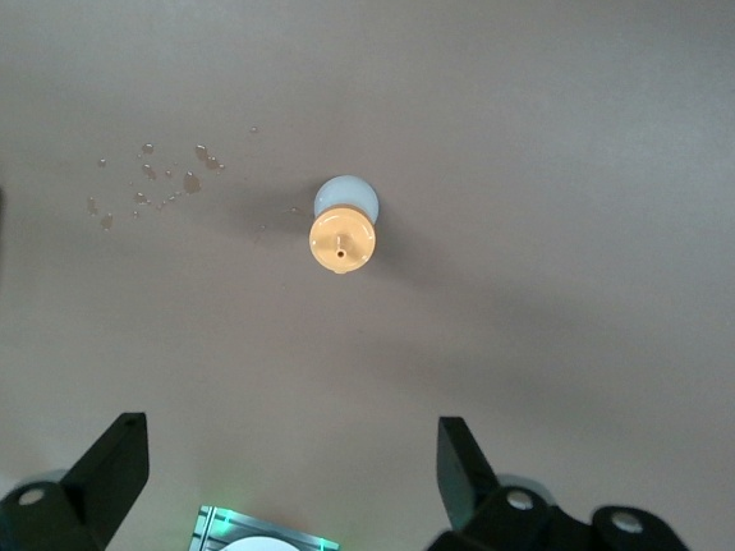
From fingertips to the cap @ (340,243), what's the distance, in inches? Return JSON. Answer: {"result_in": 9.4}
